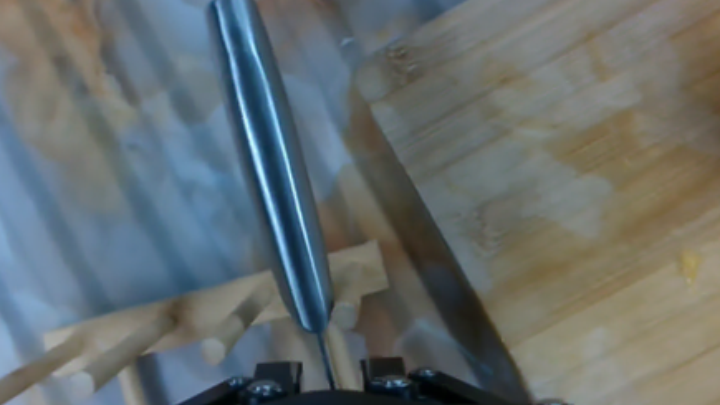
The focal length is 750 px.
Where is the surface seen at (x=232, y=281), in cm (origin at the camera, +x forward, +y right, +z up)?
(33.4, -5.7, -3.5)

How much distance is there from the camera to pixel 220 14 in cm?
24.8

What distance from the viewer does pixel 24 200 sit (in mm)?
345

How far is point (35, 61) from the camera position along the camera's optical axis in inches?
13.40

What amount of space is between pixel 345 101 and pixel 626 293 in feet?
0.48

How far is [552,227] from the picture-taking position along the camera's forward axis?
318 millimetres

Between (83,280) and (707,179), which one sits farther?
(83,280)

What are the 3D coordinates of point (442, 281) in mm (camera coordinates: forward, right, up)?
(339, 37, -36)

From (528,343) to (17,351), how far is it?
0.23 metres

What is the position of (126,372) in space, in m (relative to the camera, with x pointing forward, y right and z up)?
(0.342, -0.107, -0.078)

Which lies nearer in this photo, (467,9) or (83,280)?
(467,9)

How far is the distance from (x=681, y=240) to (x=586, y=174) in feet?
0.15

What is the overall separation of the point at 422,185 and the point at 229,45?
0.370 feet

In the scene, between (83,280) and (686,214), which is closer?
(686,214)

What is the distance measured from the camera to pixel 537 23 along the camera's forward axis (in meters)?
0.31

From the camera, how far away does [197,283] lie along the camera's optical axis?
344 mm

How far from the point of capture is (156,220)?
34.3 centimetres

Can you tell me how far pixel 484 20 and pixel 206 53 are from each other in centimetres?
12.5

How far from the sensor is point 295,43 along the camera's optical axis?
13.19 inches

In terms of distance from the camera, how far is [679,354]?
0.32 meters

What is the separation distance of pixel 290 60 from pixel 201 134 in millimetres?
53
